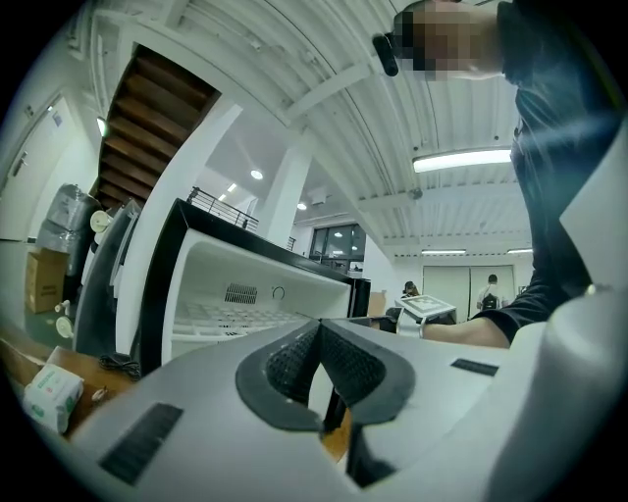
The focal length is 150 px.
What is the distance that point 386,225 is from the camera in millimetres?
3452

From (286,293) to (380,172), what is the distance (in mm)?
2278

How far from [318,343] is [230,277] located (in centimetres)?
32.4

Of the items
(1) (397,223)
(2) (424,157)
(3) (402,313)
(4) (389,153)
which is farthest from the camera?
(1) (397,223)

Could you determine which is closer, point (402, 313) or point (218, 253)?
point (218, 253)

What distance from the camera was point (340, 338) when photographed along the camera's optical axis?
3.23 inches

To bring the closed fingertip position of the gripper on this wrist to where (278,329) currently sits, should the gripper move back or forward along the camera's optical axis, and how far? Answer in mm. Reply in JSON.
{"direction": "back", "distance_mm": 21}

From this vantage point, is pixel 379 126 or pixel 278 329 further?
pixel 379 126

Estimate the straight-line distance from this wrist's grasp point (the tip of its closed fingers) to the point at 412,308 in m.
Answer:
0.143

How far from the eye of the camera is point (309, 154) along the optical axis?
1573mm

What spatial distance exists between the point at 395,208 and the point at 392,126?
5.663ft

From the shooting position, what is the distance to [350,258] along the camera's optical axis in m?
4.722

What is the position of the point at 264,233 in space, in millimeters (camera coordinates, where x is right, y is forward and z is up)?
(-426, 1169, 123)

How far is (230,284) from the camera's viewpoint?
33.8cm

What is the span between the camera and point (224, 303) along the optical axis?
322 mm

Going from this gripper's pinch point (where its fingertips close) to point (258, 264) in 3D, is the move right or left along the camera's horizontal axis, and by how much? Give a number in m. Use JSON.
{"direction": "left", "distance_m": 0.086}

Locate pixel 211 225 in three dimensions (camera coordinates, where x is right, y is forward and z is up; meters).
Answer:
(-0.108, 0.132, 0.024)

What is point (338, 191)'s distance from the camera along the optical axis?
7.474 feet

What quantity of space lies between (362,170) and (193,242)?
2440 millimetres

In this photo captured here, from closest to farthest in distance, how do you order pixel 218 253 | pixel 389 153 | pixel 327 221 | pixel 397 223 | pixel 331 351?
pixel 331 351 → pixel 218 253 → pixel 389 153 → pixel 397 223 → pixel 327 221

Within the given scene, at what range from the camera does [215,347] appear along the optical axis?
0.062 metres

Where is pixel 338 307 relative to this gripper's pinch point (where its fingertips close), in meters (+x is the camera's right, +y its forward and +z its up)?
(0.053, 0.288, -0.112)

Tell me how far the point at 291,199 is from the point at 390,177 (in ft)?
5.525

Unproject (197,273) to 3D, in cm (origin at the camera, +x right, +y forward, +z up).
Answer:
(-26.2, 27.4, -5.4)

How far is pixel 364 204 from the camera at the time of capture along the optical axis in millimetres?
2687

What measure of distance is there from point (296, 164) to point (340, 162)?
3.004 feet

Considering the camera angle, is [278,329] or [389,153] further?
[389,153]
